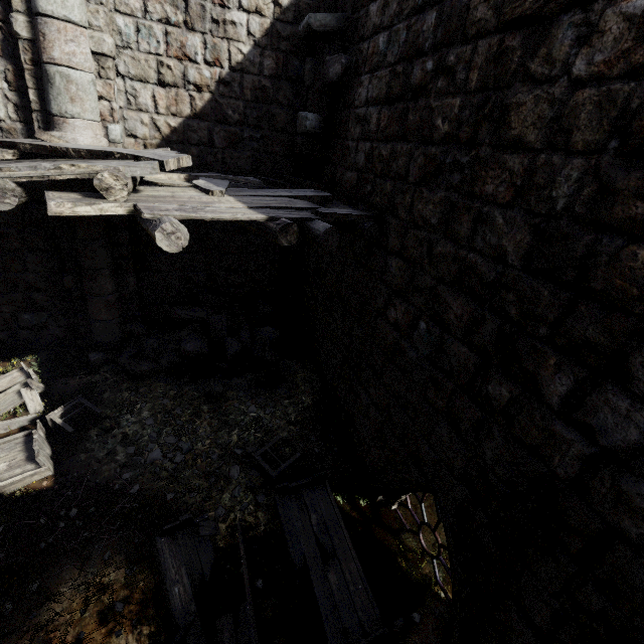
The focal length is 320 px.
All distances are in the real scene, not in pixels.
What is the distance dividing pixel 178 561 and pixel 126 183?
15.7 ft

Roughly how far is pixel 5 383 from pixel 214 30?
7983 millimetres

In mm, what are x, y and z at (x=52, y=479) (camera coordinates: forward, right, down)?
(5270, -4405, 2577)

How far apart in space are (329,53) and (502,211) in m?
5.19

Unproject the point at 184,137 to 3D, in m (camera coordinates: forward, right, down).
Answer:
(6.79, -2.89, -3.89)

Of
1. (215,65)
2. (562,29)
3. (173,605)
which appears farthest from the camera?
(215,65)

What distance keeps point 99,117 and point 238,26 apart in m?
3.18

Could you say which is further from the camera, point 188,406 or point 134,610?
point 188,406

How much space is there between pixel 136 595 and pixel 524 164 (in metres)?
6.67

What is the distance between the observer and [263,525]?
199 inches

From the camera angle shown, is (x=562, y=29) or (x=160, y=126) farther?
(x=160, y=126)

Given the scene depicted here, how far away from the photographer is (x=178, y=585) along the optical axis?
418 centimetres

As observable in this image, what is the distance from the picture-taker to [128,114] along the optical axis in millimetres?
6309

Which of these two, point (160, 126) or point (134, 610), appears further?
point (160, 126)

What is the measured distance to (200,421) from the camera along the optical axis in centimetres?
649

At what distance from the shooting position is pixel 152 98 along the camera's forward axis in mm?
6316

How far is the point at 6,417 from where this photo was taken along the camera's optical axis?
20.1ft

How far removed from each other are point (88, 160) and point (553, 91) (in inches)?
201

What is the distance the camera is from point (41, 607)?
13.2 feet

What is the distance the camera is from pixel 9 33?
533cm

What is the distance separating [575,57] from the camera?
247 cm

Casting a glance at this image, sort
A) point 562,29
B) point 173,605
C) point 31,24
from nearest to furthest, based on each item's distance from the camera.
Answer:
point 562,29
point 173,605
point 31,24

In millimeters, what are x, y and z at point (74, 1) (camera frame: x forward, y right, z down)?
(5059, -3881, -5035)
